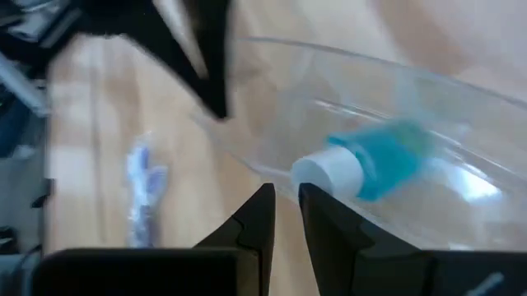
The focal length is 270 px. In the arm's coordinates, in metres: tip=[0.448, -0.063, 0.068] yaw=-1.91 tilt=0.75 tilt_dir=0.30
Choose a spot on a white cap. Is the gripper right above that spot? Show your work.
White cap: pixel (329, 173)
Where the gripper would land: (336, 198)
Offset right in the picture ≈ 0.017 m, ignoring height (the point only appears left of the landing spot because of the viewpoint)
Offset up in the picture ≈ 0.007 m
Picture right, in the arm's axes = (cos(yaw), sin(yaw)) = (cos(-1.91), sin(-1.91)) = (-0.333, -0.943)
Picture up, in the arm's axes = (-sin(yaw), cos(yaw)) = (0.943, -0.333)
Move = offset right * picture right + offset up * picture up = 0.017 * (-0.333, -0.943) + 0.007 * (0.943, -0.333) = (0.001, -0.018) m
Target = tip + move = (0.448, -0.063) + (0.001, -0.018) = (0.449, -0.081) m
Distance to move = sqrt(0.001^2 + (-0.018)^2) = 0.018 m
Lined up (within 0.02 m)? 0.018 < 0.02, so yes
